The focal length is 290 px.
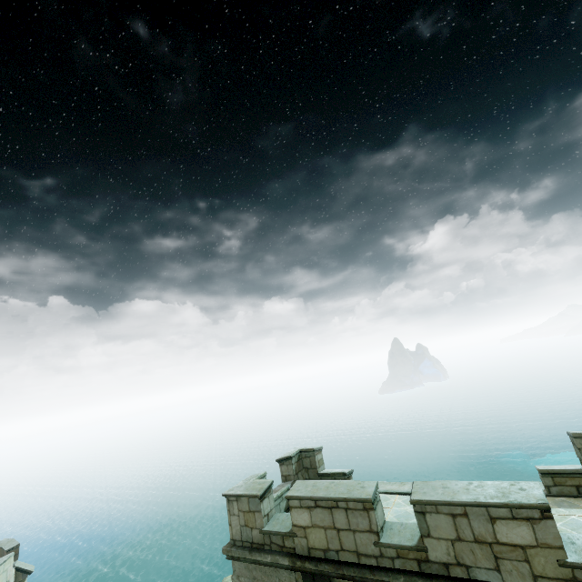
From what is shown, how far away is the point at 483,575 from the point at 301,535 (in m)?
3.68

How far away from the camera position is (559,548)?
469 centimetres

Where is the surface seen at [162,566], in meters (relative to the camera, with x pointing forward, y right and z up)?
(54.47, -24.09, -51.66)

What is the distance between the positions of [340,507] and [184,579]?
68965 millimetres

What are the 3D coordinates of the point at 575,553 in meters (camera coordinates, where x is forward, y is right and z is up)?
(4.69, 4.58, -4.23)

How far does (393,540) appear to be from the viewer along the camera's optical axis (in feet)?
19.5

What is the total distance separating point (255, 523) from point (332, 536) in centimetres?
219

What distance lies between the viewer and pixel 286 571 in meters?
6.96

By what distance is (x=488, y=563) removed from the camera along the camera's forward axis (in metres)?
5.10

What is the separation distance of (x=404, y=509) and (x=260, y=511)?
12.9 ft

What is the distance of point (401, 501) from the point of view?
334 inches

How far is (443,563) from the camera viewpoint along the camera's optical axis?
543 cm

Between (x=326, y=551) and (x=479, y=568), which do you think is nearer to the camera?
(x=479, y=568)

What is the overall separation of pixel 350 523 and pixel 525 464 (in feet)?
272

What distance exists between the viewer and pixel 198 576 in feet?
174

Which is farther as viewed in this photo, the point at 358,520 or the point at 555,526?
the point at 358,520

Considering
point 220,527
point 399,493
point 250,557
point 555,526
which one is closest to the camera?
point 555,526

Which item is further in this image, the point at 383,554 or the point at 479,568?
the point at 383,554

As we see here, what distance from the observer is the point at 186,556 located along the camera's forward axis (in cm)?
5712

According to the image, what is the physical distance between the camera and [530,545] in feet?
16.0

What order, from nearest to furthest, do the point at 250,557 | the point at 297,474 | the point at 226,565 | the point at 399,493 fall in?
the point at 250,557 → the point at 399,493 → the point at 297,474 → the point at 226,565

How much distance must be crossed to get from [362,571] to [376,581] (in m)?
0.31

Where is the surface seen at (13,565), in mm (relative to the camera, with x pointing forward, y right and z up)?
(18141, -17319, -17092)
